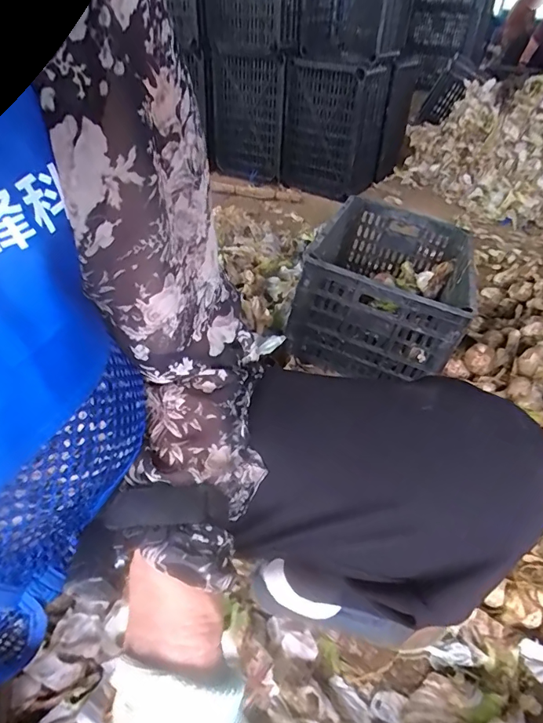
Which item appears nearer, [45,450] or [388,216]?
[45,450]

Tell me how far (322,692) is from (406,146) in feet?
6.64

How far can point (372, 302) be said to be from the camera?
74.5 centimetres

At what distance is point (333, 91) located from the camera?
1445mm

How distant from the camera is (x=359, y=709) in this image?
0.49 m

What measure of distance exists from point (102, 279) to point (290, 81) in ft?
5.22

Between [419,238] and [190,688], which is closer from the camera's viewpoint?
[190,688]

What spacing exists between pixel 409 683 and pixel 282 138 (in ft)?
5.45

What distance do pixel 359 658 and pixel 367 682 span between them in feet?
0.08

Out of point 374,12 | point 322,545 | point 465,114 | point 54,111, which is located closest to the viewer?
point 54,111

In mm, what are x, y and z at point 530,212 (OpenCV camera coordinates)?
(876, -507, 1490)

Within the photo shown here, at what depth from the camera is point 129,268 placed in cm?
20.4

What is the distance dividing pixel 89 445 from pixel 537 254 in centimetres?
157.7

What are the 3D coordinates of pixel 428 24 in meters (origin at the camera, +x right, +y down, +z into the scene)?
(0.798, -1.717, 2.241)

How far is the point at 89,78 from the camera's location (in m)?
0.14

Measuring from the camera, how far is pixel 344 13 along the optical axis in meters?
1.42

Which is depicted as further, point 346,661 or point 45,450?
point 346,661

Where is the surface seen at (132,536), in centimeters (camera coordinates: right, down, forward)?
(-7.9, 10.0, 25.1)

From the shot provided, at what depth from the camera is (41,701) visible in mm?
473

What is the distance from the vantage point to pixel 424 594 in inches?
10.12

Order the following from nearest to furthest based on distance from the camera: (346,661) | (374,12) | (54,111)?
(54,111) < (346,661) < (374,12)

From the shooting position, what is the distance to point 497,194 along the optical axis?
159.6 cm
